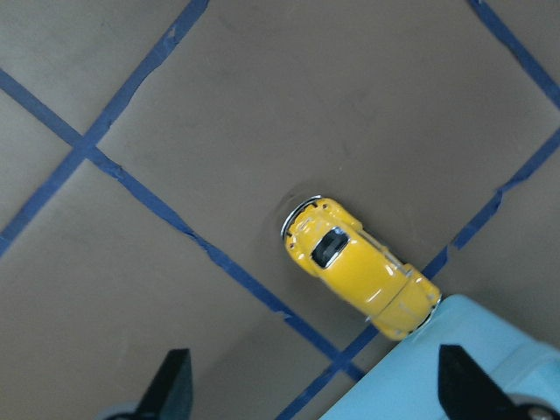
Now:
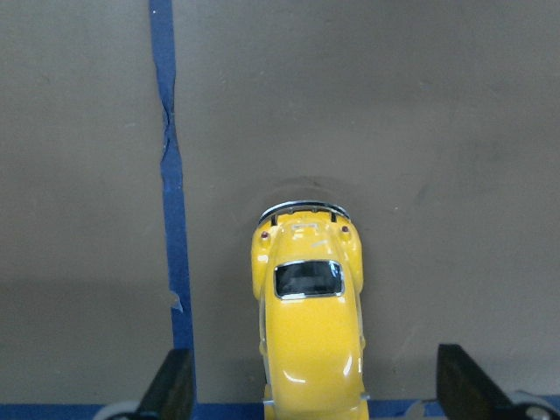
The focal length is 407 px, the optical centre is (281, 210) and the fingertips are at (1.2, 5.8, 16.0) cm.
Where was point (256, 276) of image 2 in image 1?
[306, 267]
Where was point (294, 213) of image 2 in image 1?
[295, 220]
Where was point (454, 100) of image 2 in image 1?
[314, 90]
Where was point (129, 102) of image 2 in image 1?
[170, 247]
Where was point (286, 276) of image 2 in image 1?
[319, 254]
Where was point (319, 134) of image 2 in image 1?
[269, 171]
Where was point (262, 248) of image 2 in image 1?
[295, 252]
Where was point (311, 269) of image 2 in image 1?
[327, 240]
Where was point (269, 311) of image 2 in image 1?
[327, 278]
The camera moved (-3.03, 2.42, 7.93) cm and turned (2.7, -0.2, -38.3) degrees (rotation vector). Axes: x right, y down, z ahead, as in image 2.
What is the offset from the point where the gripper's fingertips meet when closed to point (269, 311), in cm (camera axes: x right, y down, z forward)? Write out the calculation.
In image 1: (327, 278)
Lens distortion: small
Corrected for the turn = (327, 278) rotated by (-2.7, 0.2, 38.3) degrees = (270, 311)
Disparity in x = 270 − 269 = 1 px, too small to triangulate
Depth ≈ 15.8 cm
Right of the camera = (x − centre x) × depth ÷ focal length = (269 − 281) × 15.8 ÷ 407 = -0.5 cm
Down from the camera = (y − centre y) × depth ÷ focal length = (311 − 210) × 15.8 ÷ 407 = 3.9 cm
From the fingertips = (right, down, depth) − fingertips = (-0.5, 3.9, 15.8) − (1.2, 5.8, 16.0) = (-1.7, -1.9, -0.2) cm
Is that point where the fingertips would close? no
